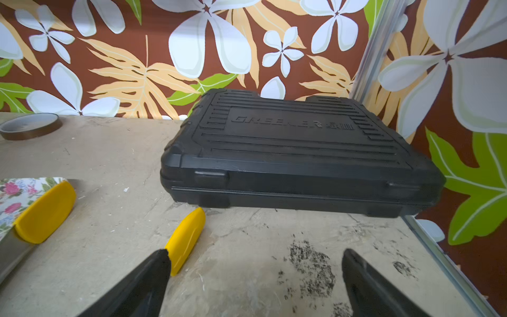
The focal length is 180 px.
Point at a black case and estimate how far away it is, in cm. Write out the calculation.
Location: (312, 154)
Endpoints: (167, 145), (429, 159)
Size in the image = sqrt((429 - 167)**2 + (159 - 145)**2) = 262 px
Physical size ~ 34.9 cm
Distance from the camera = focal length * physical size / size in the image = 180 * 34.9 / 262 = 24.0 cm
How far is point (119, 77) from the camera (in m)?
0.428
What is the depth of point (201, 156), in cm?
21.4
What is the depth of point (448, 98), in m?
0.277
